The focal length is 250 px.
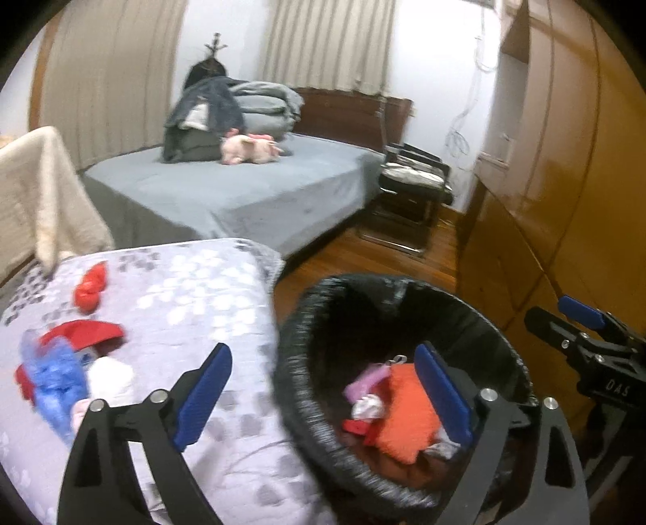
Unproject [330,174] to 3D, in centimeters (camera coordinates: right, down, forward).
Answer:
(4.4, -51.6, 119.1)

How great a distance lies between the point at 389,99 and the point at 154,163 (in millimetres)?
2001

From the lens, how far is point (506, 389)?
0.257 meters

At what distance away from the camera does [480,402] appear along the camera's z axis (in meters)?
0.063

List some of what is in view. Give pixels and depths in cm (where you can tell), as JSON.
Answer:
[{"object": "wooden wardrobe", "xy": [565, 182]}, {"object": "blue wad", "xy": [57, 376]}, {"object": "white ball", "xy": [111, 378]}, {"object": "black-lined trash bin", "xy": [307, 335], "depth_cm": 24.9}, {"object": "grey floral cloth", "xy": [194, 291], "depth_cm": 31.7}]

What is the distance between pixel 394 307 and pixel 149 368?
1.087 ft

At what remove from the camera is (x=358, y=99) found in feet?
6.277

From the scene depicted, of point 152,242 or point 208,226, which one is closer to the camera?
point 208,226

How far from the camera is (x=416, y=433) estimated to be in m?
0.262

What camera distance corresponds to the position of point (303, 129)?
229.4cm

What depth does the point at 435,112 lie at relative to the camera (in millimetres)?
1722

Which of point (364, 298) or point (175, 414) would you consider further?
point (364, 298)

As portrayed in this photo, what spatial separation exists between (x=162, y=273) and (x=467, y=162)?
238.8 cm

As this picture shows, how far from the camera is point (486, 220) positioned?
1077 millimetres

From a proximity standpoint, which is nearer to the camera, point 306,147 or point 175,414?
point 175,414

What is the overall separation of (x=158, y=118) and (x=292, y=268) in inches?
89.73

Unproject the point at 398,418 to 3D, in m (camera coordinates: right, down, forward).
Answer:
(0.103, 0.193, 0.281)

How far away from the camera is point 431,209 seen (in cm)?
184.8
